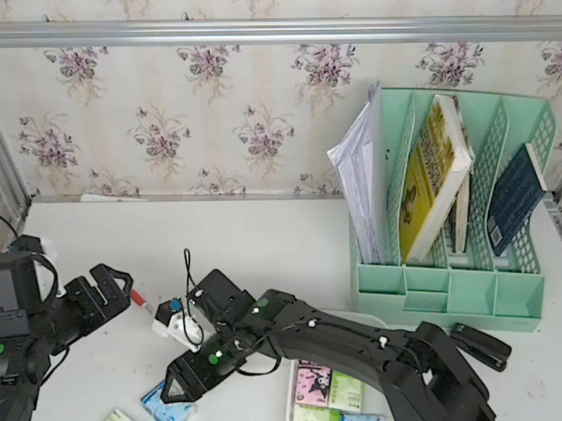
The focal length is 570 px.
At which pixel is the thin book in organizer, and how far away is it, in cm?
(462, 214), 105.3 cm
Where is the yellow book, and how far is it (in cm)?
(426, 210), 99.6 cm
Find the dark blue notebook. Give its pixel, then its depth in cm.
(509, 207), 108.7 cm
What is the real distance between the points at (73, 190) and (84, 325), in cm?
62.1
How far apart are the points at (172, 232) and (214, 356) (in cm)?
44.3
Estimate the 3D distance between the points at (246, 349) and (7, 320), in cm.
28.7
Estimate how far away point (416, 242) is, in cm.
105.8
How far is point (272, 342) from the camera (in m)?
0.710
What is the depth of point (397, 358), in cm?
59.4
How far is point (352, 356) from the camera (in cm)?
62.4
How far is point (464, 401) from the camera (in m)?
0.602
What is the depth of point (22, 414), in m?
0.531
